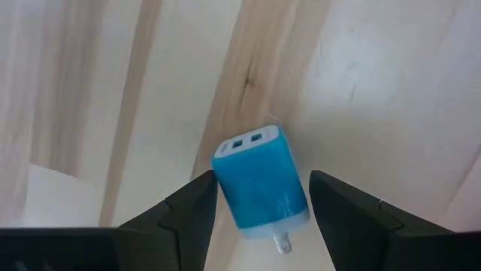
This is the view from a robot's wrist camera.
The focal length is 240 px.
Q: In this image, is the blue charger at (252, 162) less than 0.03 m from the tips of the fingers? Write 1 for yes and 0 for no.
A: 1
